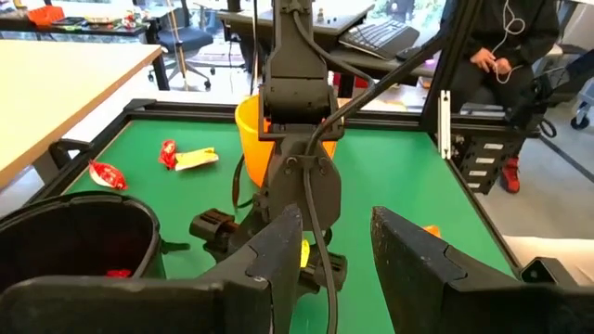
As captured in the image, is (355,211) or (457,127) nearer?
(355,211)

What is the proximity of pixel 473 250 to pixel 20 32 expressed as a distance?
7.774 ft

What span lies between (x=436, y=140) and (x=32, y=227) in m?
0.733

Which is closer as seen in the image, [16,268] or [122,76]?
[16,268]

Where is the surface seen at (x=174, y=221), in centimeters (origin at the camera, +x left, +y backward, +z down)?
(19.9, -47.4, 8.1)

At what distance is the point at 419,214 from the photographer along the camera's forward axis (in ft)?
1.678

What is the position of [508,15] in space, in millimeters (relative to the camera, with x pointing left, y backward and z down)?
(-1140, -1625, -848)

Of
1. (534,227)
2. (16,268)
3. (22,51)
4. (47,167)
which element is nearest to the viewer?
(16,268)

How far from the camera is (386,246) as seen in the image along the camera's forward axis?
0.286 ft

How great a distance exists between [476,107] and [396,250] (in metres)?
2.158

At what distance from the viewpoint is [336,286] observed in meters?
0.308

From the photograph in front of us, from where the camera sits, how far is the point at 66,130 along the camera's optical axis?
2.148ft

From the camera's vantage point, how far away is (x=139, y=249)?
1.186ft

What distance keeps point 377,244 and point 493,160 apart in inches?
32.15

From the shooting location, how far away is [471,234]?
483 mm

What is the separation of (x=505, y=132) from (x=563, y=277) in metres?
0.457

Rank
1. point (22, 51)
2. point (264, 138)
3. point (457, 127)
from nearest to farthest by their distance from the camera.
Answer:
1. point (264, 138)
2. point (457, 127)
3. point (22, 51)

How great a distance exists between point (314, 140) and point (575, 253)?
2.300ft

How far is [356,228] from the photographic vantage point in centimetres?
48.0

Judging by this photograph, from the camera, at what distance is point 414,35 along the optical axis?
1.136 metres

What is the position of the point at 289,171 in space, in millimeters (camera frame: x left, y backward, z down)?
(8, -237, 1)

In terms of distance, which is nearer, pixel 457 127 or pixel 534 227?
pixel 457 127

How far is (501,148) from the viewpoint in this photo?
29.21 inches
